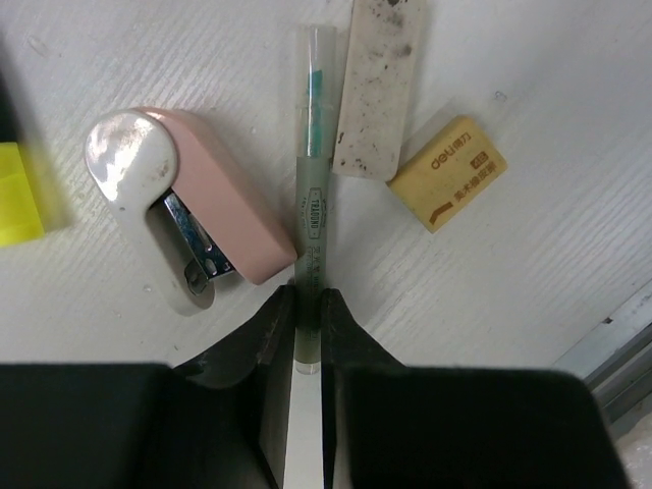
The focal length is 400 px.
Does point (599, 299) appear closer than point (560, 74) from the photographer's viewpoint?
No

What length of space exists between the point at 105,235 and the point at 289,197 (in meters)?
0.069

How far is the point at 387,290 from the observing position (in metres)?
0.150

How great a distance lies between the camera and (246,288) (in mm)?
149

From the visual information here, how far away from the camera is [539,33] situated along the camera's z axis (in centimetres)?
12.3

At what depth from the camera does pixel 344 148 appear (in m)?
0.123

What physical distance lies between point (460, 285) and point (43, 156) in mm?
155

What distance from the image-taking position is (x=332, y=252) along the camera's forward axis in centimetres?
14.5

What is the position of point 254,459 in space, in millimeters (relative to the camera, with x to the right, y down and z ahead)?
(-12, 36, 68)

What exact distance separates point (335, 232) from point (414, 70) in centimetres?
5.9

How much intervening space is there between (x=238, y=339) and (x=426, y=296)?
82mm

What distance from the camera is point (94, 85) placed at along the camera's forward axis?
127 mm

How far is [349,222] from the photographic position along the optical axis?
14.2cm

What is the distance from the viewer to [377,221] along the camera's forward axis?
0.464ft

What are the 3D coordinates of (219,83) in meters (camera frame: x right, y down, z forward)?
(-0.033, -0.054, 0.127)

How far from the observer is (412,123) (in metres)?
0.130

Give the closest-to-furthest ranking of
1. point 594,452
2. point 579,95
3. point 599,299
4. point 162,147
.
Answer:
point 594,452
point 162,147
point 579,95
point 599,299

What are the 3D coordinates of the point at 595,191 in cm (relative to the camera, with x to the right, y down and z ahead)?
(9.6, -2.1, 13.9)

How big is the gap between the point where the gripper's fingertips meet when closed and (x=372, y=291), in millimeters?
24

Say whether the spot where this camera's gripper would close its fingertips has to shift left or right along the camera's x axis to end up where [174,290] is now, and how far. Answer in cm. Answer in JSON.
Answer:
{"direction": "left", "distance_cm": 4.2}

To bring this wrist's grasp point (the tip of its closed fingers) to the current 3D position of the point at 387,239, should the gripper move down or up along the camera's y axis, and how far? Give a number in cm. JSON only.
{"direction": "up", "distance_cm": 2.1}

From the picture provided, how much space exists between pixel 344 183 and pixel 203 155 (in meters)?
0.049

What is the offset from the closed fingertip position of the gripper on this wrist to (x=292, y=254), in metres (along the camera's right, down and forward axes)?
(-0.004, -0.016, -0.019)

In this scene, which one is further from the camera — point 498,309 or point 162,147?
point 498,309

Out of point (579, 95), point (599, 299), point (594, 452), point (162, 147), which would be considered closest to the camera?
point (594, 452)

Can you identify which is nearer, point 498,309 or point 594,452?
point 594,452

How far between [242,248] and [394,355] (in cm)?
7.7
